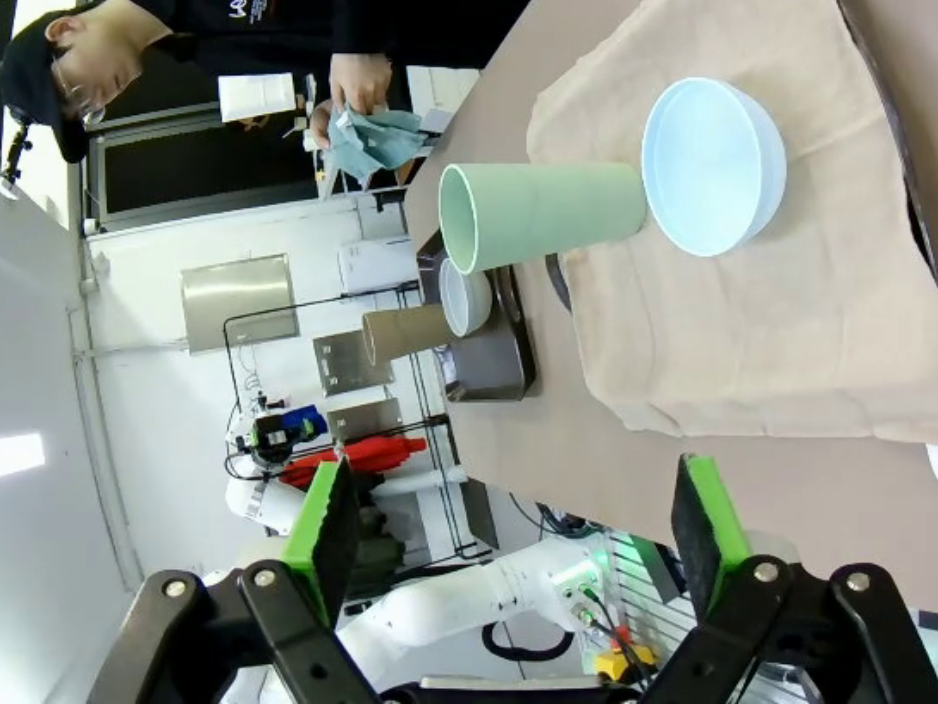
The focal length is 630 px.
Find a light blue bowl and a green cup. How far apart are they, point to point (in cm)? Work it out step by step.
Light blue bowl: at (711, 148), depth ≈ 36.4 cm
Green cup: at (505, 214), depth ≈ 44.9 cm
Gap in the image plane ≈ 13.1 cm
Depth gap = 44.9 - 36.4 = 8.5 cm
Total distance = √(gap in the image plane² + depth gap²) = √(13.1² + 8.5²) = 15.6 cm
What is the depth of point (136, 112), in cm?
457.4
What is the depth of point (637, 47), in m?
0.465
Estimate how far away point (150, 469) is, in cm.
401.8
